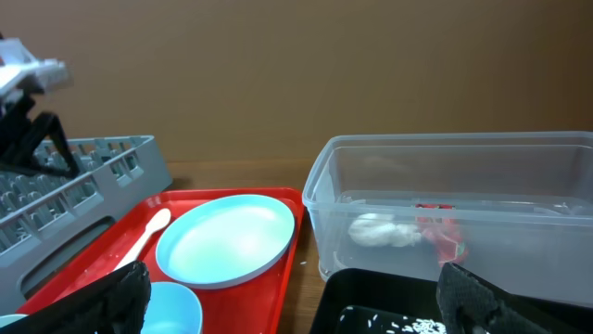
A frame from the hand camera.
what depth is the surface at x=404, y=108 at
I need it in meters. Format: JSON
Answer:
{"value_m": 0.544}
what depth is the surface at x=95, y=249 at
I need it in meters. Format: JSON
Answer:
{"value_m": 0.419}
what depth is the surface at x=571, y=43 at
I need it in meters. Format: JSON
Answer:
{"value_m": 0.449}
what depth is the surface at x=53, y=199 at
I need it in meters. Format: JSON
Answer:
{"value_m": 0.398}
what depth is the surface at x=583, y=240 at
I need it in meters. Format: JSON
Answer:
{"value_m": 0.224}
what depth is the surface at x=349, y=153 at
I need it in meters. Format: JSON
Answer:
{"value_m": 0.425}
